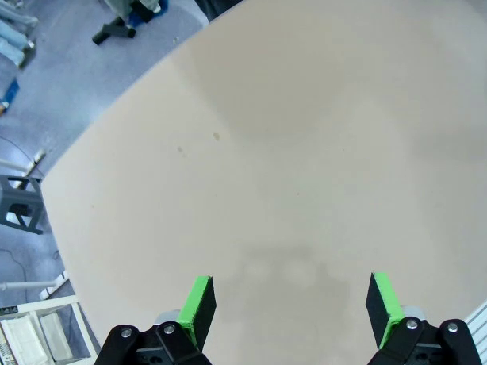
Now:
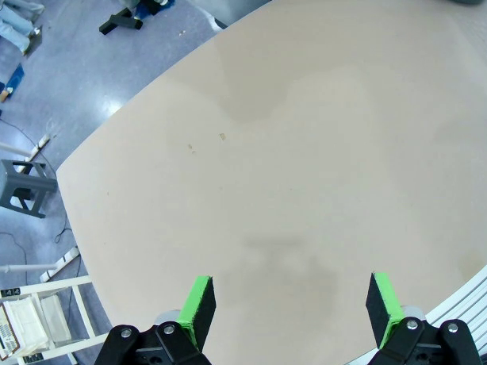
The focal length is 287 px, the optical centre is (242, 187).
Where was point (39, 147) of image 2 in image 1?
[35, 162]
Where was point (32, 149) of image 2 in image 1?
[28, 164]
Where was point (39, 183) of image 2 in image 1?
[35, 199]
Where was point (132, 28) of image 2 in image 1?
[126, 37]
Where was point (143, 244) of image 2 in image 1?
[132, 261]
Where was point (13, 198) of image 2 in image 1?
[9, 214]
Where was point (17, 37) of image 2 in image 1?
[11, 51]
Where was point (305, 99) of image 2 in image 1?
[309, 89]
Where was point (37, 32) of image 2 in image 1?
[31, 46]
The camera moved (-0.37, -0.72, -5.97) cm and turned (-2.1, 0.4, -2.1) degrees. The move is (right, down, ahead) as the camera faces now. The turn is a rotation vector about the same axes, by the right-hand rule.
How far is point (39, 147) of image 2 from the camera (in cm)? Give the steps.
Match in image 1: (35, 162)
Lens distortion: too large to triangulate
Depth by eye ≈ 182.6 cm
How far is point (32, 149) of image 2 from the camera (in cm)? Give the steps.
Match in image 1: (28, 164)
Lens distortion: too large to triangulate
Depth by eye ≈ 185.8 cm
